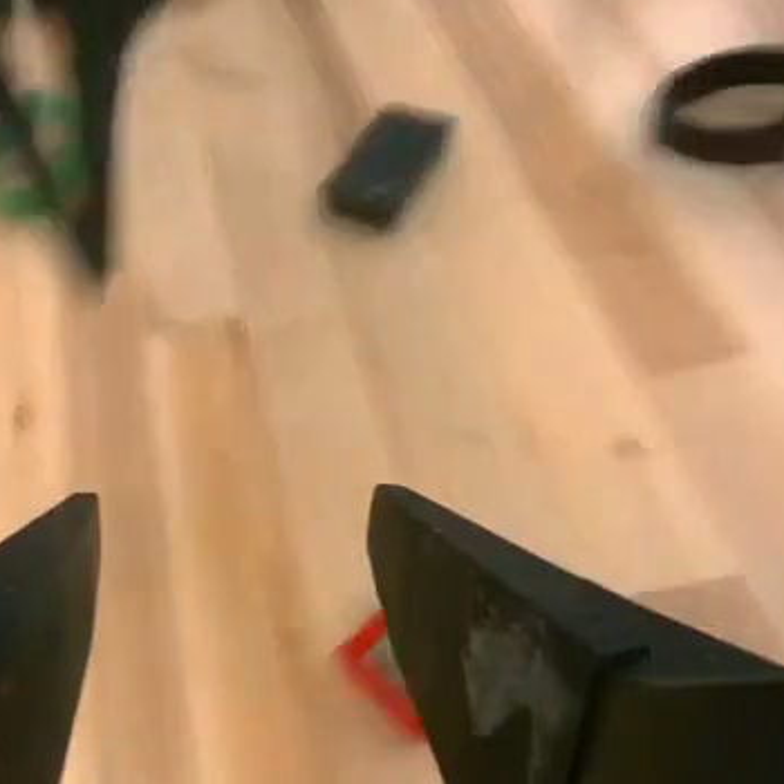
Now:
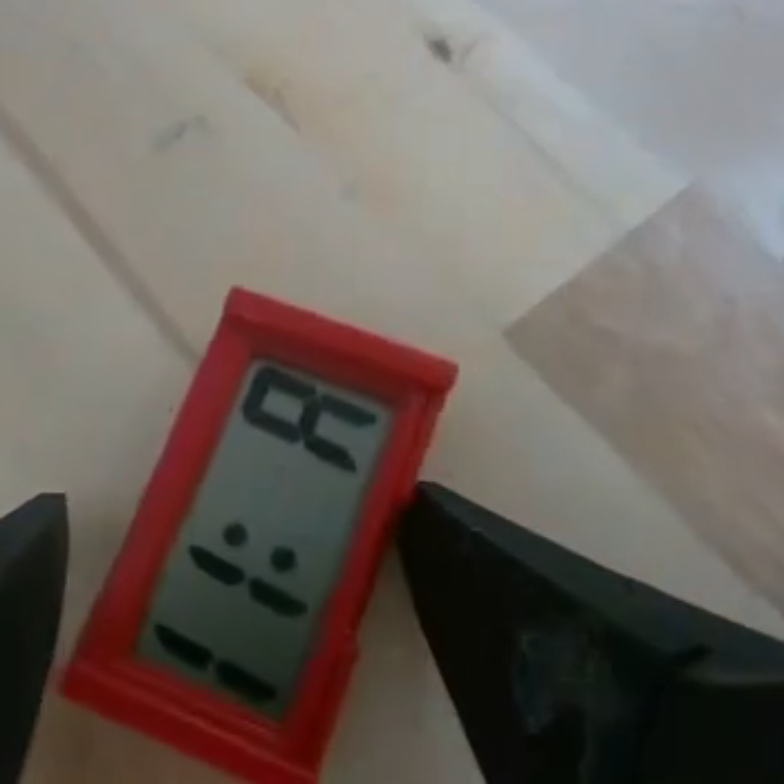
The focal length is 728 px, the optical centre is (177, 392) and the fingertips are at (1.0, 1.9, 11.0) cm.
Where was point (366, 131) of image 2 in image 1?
[567, 475]
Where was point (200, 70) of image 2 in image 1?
[494, 408]
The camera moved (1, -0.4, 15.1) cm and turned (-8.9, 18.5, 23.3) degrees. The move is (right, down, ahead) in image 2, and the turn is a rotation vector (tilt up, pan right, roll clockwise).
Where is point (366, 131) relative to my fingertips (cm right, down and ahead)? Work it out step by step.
Match in image 1: (567, 475)
Lens distortion: small
With the camera's turn undone = (567, 475) rotated by (8.9, -18.5, -23.3) degrees = (288, 260)
Parallax in y = 260 - 131 = 129 px
Pixels from centre = 260 - 392 = -132 px
Depth = (focal length * move down - pixels from centre * move ahead) / parallax = (728 * (-0.4) - (-132) * 15.1) / 129 = (-291.2 - (-1993.2)) / 129 = 1702 / 129 = 13.2 cm
Right of the camera = (x - centre x) * depth / focal length = (366 - 177) * 13.2 / 728 = 3.4 cm
Down from the camera = (y - centre y) * depth / focal length = (131 - 392) * 13.2 / 728 = -4.7 cm
Offset = (right, down, depth) - fingertips = (3.4, -4.7, 13.2) - (1.0, 1.9, 11.0) = (2.4, -6.6, 2.2) cm
Between the fingers? no
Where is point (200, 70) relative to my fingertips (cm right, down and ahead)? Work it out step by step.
Match in image 1: (494, 408)
Lens distortion: small
With the camera's turn undone = (494, 408) rotated by (8.9, -18.5, -23.3) degrees = (210, 225)
Parallax in y = 225 - 70 = 155 px
Pixels from centre = 225 - 392 = -167 px
Depth = (focal length * move down - pixels from centre * move ahead) / parallax = (728 * (-0.4) - (-167) * 15.1) / 155 = (-291.2 - (-2521.7)) / 155 = 2230.5 / 155 = 14.4 cm
Right of the camera = (x - centre x) * depth / focal length = (200 - 177) * 14.4 / 728 = 0.5 cm
Down from the camera = (y - centre y) * depth / focal length = (70 - 392) * 14.4 / 728 = -6.4 cm
Offset = (right, down, depth) - fingertips = (0.5, -6.4, 14.4) - (1.0, 1.9, 11.0) = (-0.5, -8.3, 3.4) cm
Between the fingers? no
